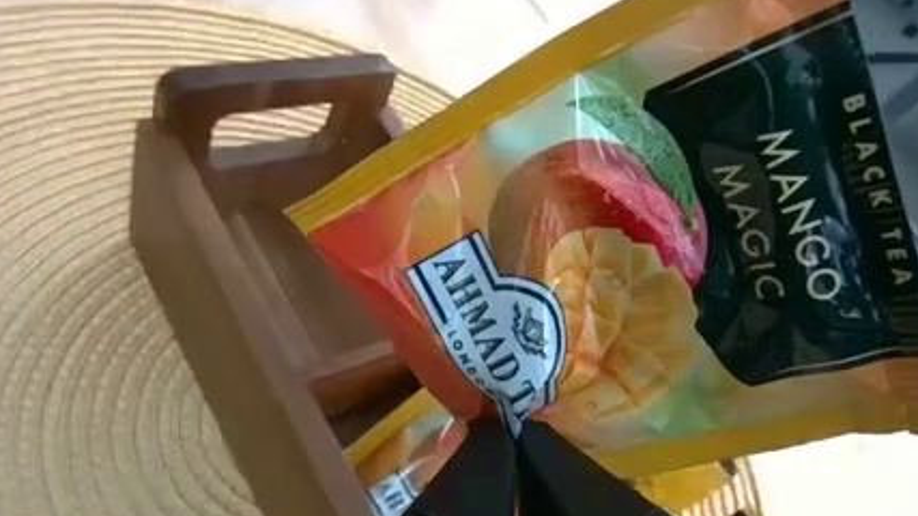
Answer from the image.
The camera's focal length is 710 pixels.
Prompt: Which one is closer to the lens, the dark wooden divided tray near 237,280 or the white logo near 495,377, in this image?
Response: The white logo.

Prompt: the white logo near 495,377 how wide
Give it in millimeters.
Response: Approx. 19 mm.

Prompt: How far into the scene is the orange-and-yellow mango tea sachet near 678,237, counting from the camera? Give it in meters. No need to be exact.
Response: Approx. 0.11 m.

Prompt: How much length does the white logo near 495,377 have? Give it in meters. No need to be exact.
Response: Approx. 0.03 m.

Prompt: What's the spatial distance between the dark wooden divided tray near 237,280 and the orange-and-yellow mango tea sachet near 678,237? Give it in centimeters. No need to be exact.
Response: Approx. 11 cm.

